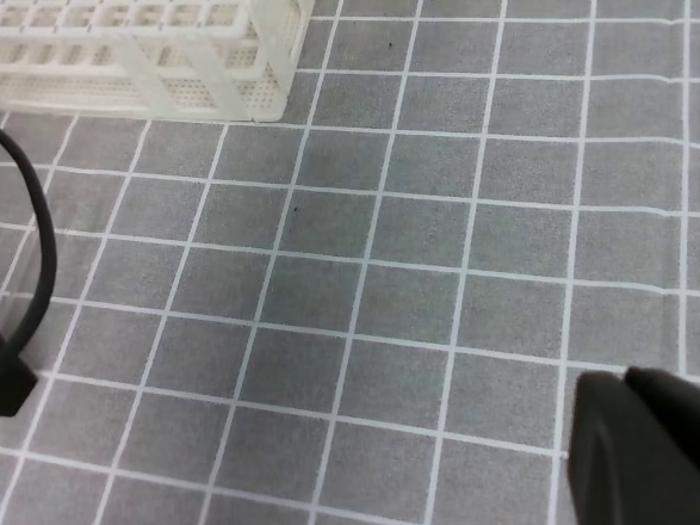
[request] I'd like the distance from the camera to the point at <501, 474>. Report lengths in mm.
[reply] 293 mm.
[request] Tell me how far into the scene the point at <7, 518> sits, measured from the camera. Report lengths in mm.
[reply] 324 mm.
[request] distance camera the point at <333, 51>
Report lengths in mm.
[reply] 409 mm.
